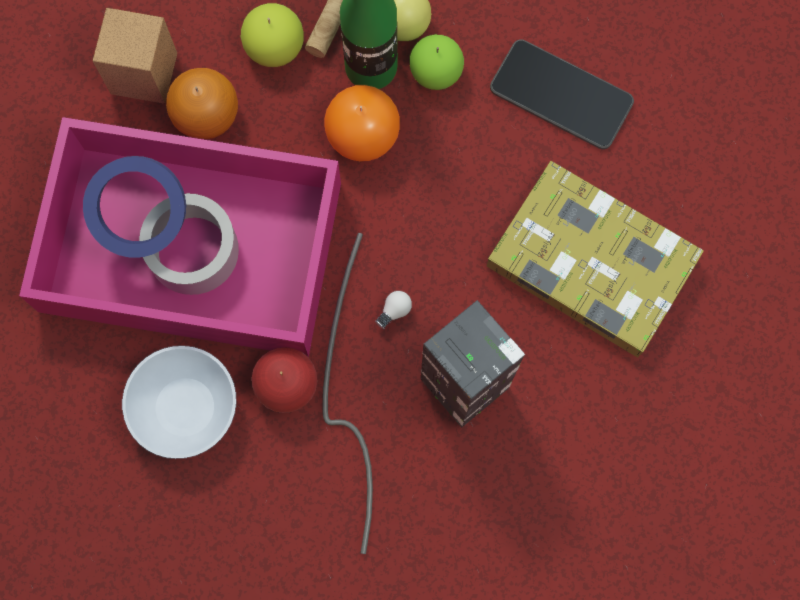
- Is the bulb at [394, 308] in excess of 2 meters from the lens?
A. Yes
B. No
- B
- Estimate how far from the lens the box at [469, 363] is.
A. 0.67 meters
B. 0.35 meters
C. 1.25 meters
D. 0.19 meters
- C
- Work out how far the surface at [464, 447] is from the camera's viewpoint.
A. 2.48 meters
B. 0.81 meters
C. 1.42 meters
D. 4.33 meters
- C
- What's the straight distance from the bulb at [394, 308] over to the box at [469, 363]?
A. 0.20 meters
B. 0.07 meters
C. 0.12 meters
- A
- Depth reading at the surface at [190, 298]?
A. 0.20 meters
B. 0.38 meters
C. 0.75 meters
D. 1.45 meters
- D
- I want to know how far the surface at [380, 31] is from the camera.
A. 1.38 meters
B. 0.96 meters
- A
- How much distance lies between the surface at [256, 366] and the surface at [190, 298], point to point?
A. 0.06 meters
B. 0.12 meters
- B
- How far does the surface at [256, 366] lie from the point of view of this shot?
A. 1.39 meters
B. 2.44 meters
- A
